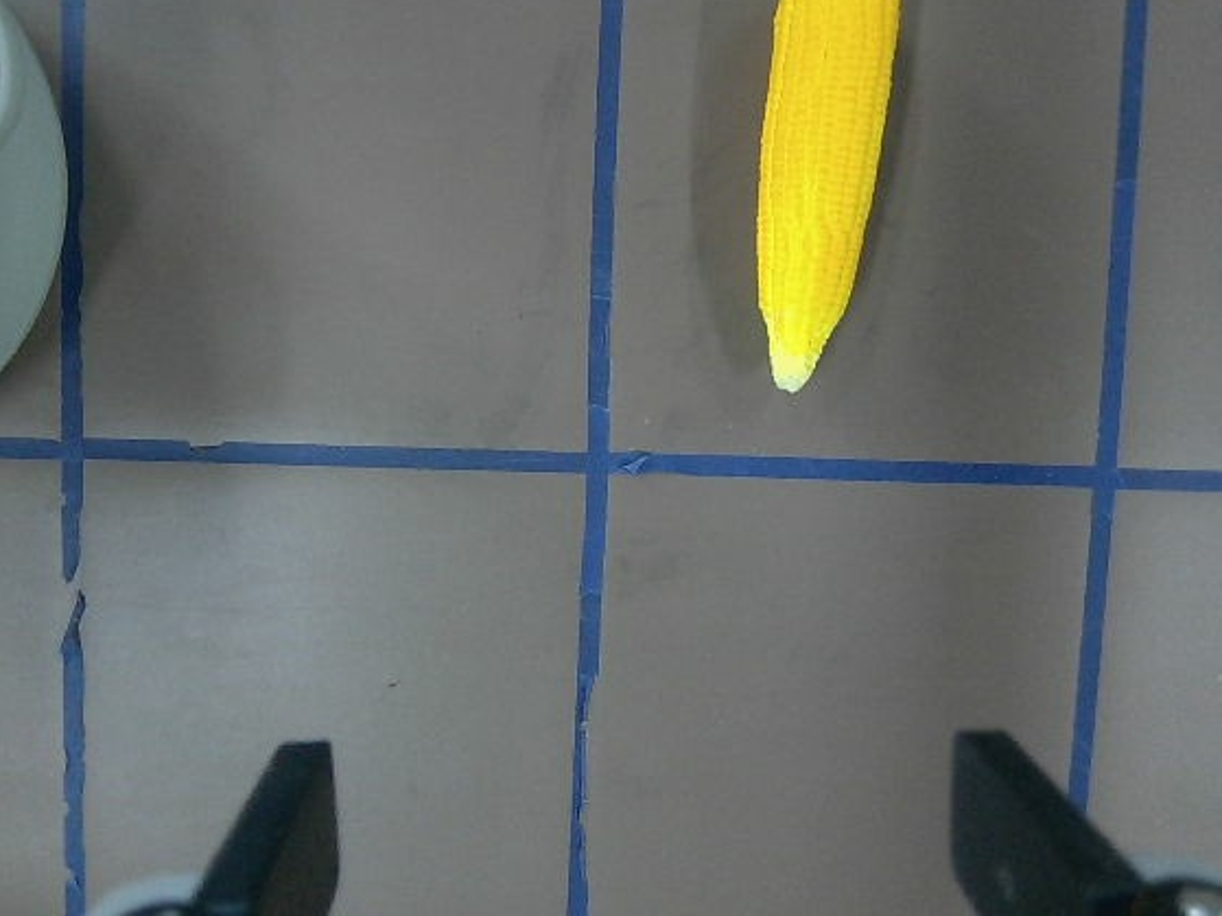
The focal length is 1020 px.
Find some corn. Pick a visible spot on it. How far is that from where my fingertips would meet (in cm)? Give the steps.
Where the fingertips would meet: pixel (637, 760), depth ≈ 16.0 cm
Corn: pixel (836, 14), depth ≈ 40.6 cm
Ahead = object depth - fingertip depth = 40.6 - 16.0 = 24.6 cm
Right of the fingertips ≈ 9.8 cm
Down from the fingertips ≈ -21.0 cm
Straight-line distance = sqrt(ahead^2 + right^2 + down^2) = sqrt(24.6^2 + 9.8^2 + (-21.0)^2) = 33.8 cm
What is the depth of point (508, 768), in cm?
48.1
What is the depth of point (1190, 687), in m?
0.477
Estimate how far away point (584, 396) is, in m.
0.465
